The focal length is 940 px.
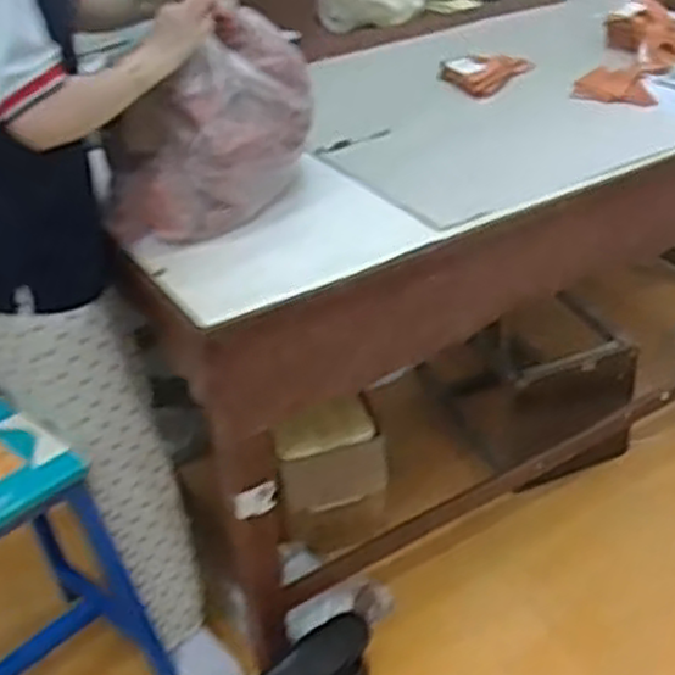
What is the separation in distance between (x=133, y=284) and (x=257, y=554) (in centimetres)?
48.2

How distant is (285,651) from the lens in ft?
5.09

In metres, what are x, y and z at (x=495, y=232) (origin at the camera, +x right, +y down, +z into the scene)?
(0.239, -0.159, 1.409)

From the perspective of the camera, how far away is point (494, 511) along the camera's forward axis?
71.03 inches

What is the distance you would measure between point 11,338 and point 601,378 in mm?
1075

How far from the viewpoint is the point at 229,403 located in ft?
4.22

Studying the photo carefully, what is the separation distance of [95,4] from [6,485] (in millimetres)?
746

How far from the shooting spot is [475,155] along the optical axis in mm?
1639

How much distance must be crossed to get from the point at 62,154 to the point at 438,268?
1.734 ft

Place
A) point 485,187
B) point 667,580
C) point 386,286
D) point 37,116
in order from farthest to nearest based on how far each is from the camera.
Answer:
point 667,580 > point 485,187 > point 386,286 > point 37,116

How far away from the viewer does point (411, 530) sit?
1.77m

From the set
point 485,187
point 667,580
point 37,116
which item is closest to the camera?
point 37,116

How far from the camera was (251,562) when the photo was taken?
1.51m

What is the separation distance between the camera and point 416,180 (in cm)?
156.1

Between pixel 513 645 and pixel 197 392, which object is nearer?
pixel 197 392

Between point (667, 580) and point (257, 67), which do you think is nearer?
point (257, 67)

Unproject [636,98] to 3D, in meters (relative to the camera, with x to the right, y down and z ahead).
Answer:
(0.556, -0.446, 1.722)

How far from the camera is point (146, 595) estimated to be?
153.3cm

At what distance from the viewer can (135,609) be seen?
1.53 meters

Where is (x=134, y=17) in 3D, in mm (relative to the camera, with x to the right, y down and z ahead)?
(-317, -505, 1550)

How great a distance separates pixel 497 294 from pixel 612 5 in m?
0.92

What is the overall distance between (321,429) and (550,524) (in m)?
0.50

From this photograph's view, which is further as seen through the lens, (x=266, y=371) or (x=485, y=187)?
(x=485, y=187)
